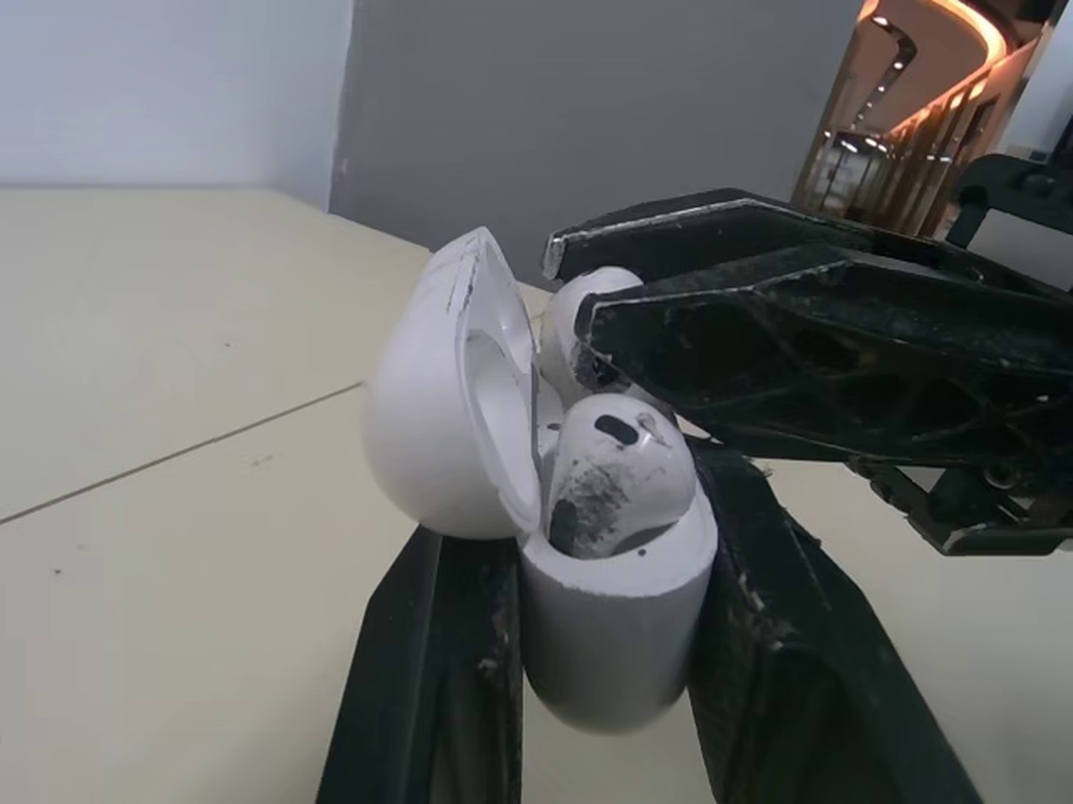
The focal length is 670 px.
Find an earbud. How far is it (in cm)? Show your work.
Location: (624, 476)
Edge pixels: (619, 552), (628, 398)
Size in the image = √((628 − 619)² + (552 − 398)²) = 154 px
Actual size ≈ 1.6 cm
Depth = focal length × actual size ÷ size in the image = 670 × 1.6 ÷ 154 = 7.0 cm
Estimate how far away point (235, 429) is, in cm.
28.9
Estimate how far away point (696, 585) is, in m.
0.06
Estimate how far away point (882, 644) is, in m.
0.06
